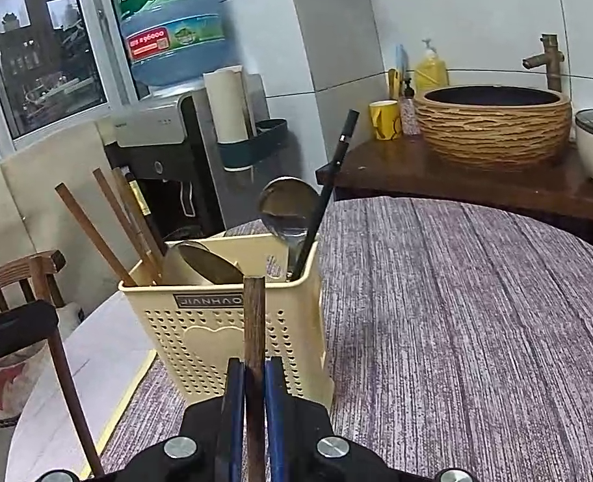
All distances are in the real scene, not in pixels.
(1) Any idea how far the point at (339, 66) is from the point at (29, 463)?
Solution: 105.9 cm
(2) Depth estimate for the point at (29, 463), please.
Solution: 29.0 cm
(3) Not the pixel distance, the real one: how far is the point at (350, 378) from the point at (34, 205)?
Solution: 91.3 cm
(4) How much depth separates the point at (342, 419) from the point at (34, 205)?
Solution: 55.3 cm
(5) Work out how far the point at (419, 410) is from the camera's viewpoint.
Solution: 31.0 cm
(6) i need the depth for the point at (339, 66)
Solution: 99.4 cm
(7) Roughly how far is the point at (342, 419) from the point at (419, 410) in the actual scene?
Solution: 6.7 cm
